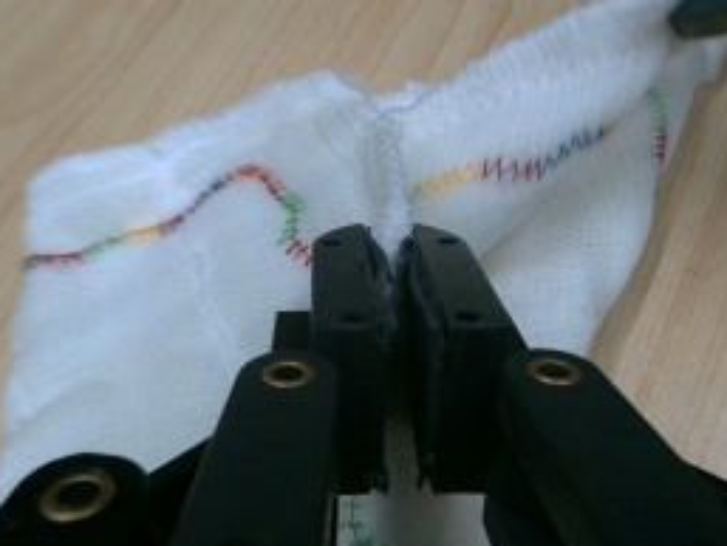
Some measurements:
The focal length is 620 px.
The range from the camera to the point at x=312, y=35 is 7.6in.
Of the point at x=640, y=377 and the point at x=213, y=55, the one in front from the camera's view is the point at x=640, y=377.
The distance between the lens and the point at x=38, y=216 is 6.2in.
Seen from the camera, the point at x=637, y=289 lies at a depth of 5.6in.
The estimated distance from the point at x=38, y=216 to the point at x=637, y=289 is 5.9in.
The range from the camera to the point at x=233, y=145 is 6.2in.
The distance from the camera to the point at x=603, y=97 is 5.3in.
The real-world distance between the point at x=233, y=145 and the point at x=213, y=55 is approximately 2.1in.
